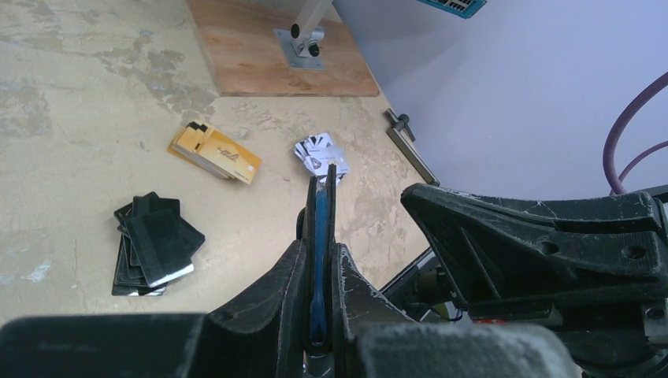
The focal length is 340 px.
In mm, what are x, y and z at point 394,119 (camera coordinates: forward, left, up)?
(856, -139, 184)

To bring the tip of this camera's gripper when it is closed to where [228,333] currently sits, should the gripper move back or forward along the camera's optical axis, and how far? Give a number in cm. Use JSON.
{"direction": "back", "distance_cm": 10.8}

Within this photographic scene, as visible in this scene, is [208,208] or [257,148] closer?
[208,208]

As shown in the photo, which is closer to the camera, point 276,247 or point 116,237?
point 116,237

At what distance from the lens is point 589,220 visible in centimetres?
16.7

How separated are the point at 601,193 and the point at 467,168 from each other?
0.907 feet

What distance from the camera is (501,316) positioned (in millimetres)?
188

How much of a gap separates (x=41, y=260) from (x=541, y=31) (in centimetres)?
87.8

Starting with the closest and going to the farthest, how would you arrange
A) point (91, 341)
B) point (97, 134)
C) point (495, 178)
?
1. point (91, 341)
2. point (97, 134)
3. point (495, 178)

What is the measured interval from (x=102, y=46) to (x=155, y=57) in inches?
2.73

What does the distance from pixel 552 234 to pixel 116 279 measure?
423mm

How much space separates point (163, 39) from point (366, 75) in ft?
1.59

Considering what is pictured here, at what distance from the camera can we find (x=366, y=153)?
0.76 meters

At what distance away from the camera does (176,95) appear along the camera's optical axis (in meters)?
0.53

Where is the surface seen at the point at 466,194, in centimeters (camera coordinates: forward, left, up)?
(19.6, -7.4, -0.2)

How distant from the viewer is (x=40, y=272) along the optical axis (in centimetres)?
35.2

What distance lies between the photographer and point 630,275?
0.14 m

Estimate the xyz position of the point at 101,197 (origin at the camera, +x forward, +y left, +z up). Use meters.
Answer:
(0.413, 0.293, -0.007)

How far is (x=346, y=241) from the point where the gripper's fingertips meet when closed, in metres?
0.48

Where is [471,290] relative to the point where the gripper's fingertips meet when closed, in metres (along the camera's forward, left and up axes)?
(0.057, -0.088, -0.036)

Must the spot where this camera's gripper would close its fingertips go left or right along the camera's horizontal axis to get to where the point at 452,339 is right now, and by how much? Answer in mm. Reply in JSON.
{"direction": "right", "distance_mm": 19}

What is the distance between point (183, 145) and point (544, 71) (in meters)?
0.70

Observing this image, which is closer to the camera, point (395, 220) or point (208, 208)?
point (208, 208)

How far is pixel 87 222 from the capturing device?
0.39 metres

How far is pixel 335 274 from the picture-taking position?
0.10 m

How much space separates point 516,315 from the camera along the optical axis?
18.2 centimetres

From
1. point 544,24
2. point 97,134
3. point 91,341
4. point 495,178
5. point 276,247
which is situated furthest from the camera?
point 495,178
